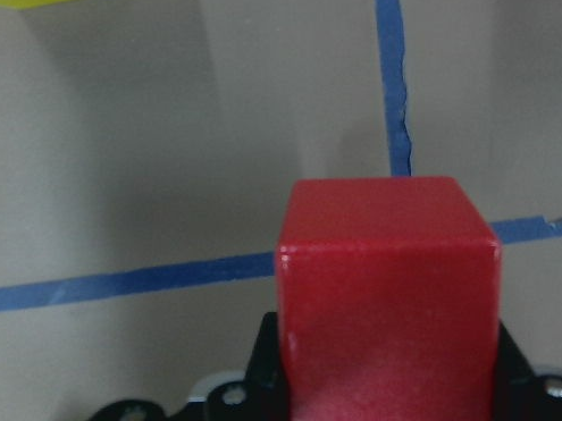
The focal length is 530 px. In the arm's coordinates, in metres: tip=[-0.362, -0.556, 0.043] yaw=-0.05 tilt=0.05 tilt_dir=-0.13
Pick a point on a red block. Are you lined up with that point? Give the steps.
Red block: at (387, 262)
Spot straight below the gripper: (377, 339)
Offset right in the image ~ -0.002 m
Offset up in the image ~ 0.037 m
Image right, in the arm's axes = (cos(yaw), sin(yaw)) = (cos(-0.05), sin(-0.05)) = (0.999, -0.050)
Image up, in the arm's axes = (-sin(yaw), cos(yaw)) = (0.050, 0.999)
Move = offset right * image right + offset up * image up = -0.002 * (0.999, -0.050) + 0.037 * (0.050, 0.999) = (0.000, 0.037) m
New position = tip + move = (-0.362, -0.556) + (0.000, 0.037) = (-0.362, -0.519) m
Length of the move = sqrt(0.000**2 + 0.037**2) = 0.037 m
Lined up (within 0.02 m)? 0.037 >= 0.02, so no
